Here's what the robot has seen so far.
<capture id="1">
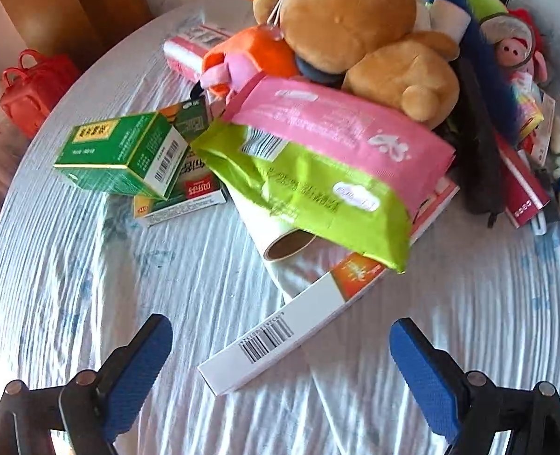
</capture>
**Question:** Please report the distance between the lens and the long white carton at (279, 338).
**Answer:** 163 mm.

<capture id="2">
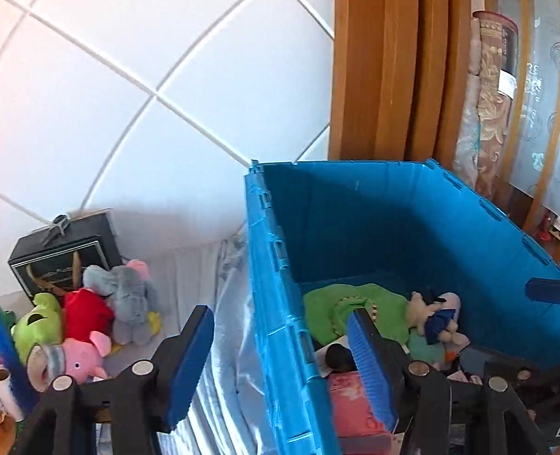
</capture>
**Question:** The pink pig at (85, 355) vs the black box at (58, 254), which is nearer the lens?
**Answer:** The pink pig.

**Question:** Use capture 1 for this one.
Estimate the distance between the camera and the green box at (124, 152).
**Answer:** 178 mm.

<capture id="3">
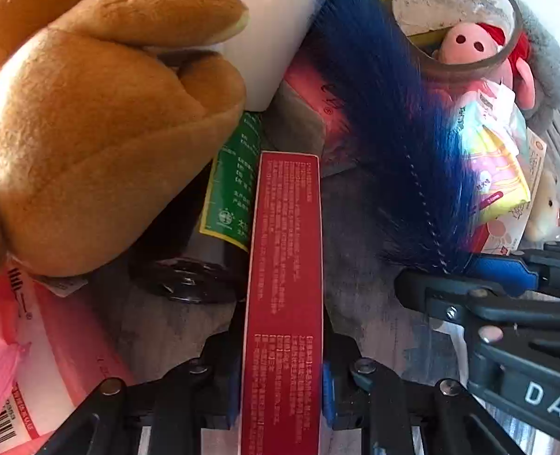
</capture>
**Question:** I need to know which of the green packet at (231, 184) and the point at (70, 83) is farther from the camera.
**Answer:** The green packet at (231, 184).

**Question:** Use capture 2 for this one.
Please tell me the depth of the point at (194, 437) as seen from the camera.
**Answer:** 335 mm.

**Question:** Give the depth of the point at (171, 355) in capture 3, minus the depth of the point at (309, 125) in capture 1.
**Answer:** -59 mm.

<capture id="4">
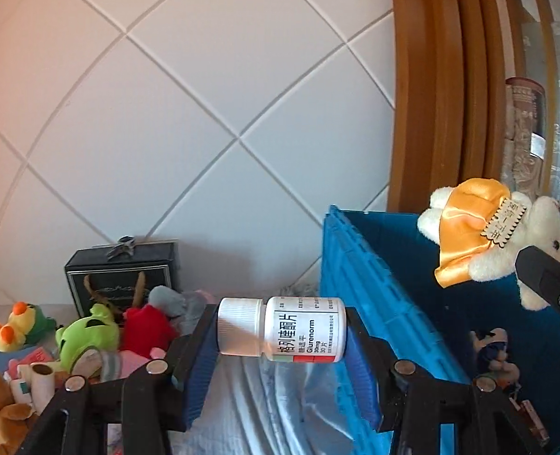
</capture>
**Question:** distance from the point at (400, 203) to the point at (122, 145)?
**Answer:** 704 mm.

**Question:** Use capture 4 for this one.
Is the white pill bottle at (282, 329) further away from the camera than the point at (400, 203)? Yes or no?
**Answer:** No.

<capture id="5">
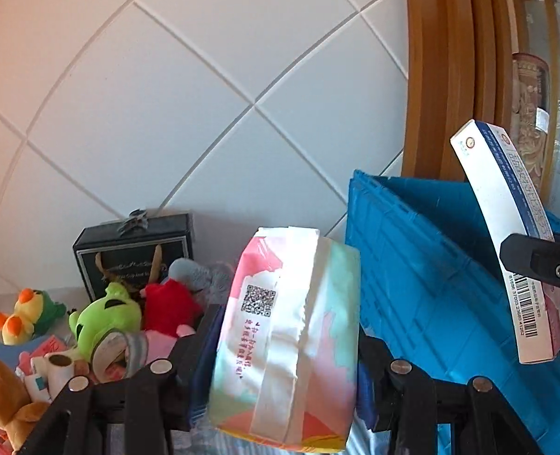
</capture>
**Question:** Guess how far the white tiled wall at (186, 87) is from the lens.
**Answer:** 543 mm.

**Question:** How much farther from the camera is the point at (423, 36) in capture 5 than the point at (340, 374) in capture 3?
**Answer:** 469 mm.

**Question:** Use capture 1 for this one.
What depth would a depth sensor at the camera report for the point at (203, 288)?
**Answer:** 204 mm.

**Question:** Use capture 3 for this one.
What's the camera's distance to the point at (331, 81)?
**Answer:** 125 mm.

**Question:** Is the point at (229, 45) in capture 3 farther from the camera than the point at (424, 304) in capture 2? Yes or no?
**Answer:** No.

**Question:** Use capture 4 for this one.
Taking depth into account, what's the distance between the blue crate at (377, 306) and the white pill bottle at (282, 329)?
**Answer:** 208 mm.

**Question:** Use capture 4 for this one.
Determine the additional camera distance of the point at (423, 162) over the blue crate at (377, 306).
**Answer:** 410 mm.

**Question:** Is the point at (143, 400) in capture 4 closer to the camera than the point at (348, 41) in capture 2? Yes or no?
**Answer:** Yes.

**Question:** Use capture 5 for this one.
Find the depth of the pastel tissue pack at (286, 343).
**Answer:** 83 mm.

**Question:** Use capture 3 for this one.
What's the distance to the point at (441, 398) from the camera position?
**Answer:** 59 mm.

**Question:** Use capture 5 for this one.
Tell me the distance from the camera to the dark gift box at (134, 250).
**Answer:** 517 mm.

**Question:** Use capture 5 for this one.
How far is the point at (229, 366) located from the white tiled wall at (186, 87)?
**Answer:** 605 mm.

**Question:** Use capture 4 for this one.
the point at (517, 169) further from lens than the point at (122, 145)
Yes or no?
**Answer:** Yes.

